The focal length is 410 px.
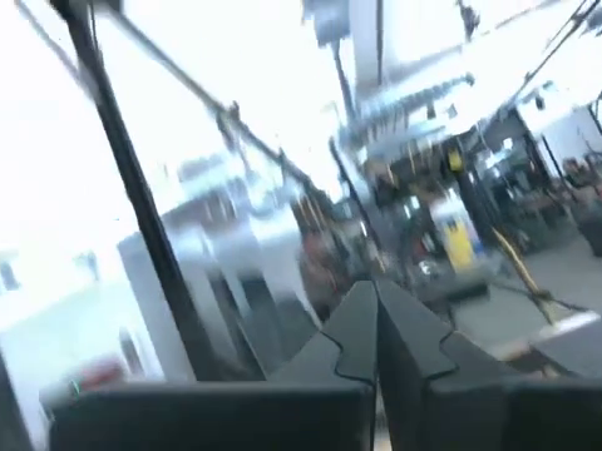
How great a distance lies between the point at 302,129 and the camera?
15.881ft

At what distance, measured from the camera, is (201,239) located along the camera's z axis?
14.647ft

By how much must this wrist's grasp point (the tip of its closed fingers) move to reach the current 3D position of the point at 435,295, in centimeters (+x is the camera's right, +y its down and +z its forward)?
(33.7, 16.5, 93.7)

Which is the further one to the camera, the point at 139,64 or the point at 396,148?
the point at 396,148

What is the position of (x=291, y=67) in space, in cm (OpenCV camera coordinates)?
(-8.8, -165.3, 426.2)

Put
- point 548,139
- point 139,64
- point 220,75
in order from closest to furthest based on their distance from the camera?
point 139,64 < point 220,75 < point 548,139

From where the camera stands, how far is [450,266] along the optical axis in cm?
124.4

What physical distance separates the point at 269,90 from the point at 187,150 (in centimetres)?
105.7

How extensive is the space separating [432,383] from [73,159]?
344.5 centimetres

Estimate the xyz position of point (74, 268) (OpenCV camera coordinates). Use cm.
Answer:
(-160.4, 31.0, 303.1)

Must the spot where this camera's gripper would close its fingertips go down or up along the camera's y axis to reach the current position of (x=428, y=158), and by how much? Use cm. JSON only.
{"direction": "up", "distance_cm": 26.5}

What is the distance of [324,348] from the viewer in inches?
2.65

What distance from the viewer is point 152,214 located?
0.84 m

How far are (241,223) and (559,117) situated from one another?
4121 mm

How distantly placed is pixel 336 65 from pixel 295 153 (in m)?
1.08

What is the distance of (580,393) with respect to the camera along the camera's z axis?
3.3 cm

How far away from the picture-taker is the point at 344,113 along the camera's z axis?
4.86 meters

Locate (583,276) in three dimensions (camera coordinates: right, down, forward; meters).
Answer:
(3.007, 0.541, 4.042)

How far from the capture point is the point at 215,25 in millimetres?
3698

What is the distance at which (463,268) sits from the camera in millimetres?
1160

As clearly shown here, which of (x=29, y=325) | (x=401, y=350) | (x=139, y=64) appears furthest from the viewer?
(x=139, y=64)

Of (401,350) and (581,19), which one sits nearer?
(401,350)

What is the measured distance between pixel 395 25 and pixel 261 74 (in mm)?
1537

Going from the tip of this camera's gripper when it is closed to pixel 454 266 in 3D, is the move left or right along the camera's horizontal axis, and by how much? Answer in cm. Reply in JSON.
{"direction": "right", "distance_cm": 45.3}

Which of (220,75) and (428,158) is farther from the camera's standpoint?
(220,75)

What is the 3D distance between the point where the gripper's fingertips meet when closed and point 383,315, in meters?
0.02

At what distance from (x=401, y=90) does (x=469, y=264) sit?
430.5cm
